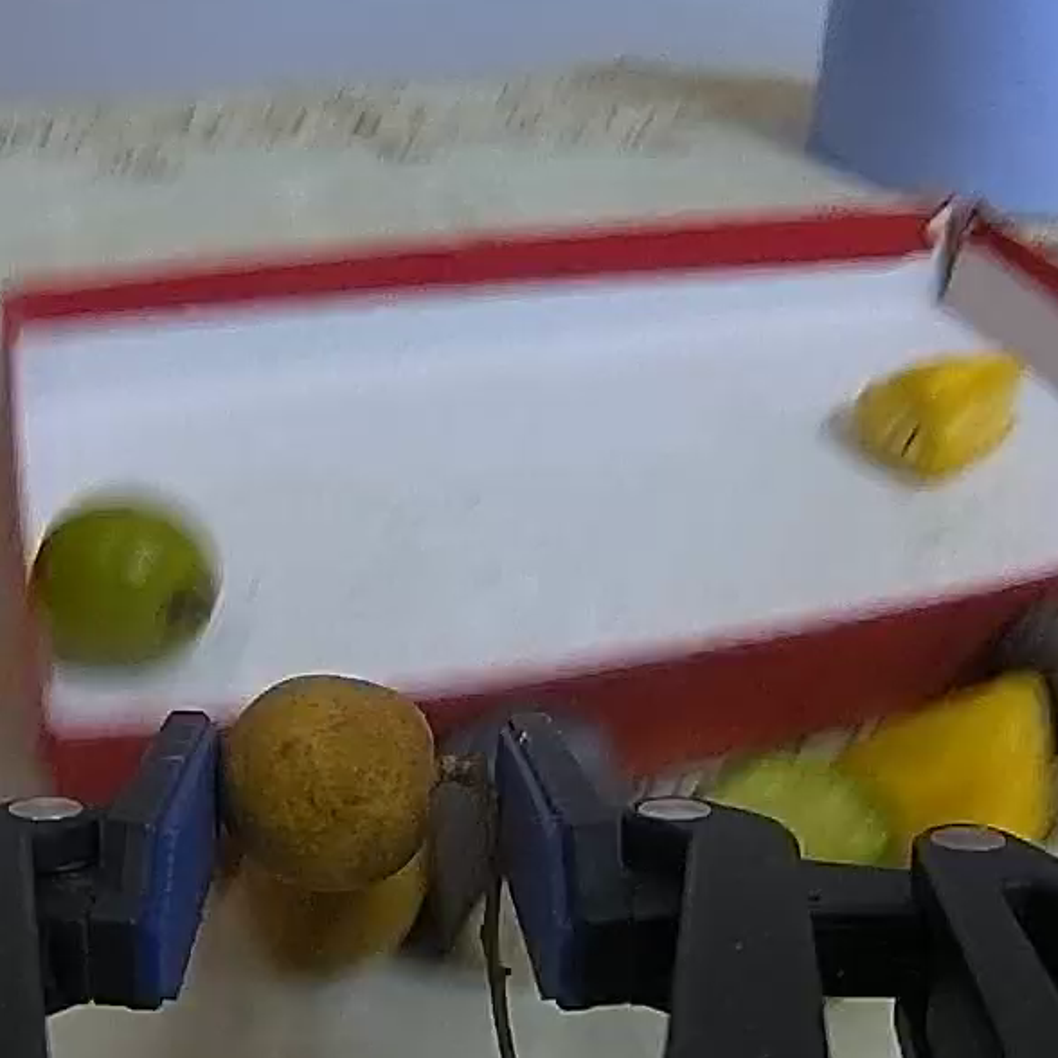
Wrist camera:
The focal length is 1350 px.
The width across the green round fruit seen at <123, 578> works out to 1.4 inches.
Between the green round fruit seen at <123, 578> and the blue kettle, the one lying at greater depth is the blue kettle.
